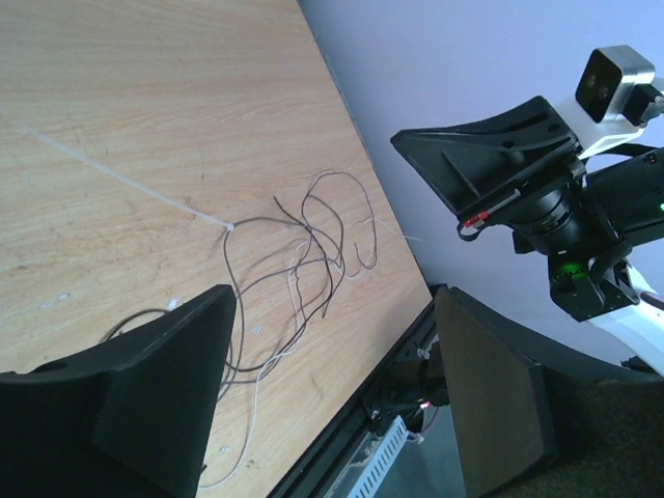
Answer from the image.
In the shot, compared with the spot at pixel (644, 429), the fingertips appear higher.
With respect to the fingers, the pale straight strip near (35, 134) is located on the left.
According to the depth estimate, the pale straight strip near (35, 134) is 39 centimetres from the camera.
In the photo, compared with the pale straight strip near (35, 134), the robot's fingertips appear lower.
